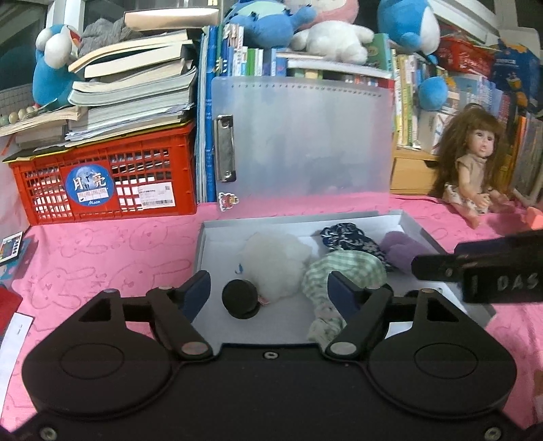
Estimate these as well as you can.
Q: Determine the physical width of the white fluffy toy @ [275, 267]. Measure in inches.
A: 2.8
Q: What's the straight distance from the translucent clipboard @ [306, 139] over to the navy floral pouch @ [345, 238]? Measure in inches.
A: 7.3
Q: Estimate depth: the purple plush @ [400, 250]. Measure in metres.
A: 0.264
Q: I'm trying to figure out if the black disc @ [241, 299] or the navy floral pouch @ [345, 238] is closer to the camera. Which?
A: black disc
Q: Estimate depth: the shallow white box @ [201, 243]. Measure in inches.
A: 11.4
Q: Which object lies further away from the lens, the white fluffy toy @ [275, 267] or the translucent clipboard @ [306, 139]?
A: translucent clipboard
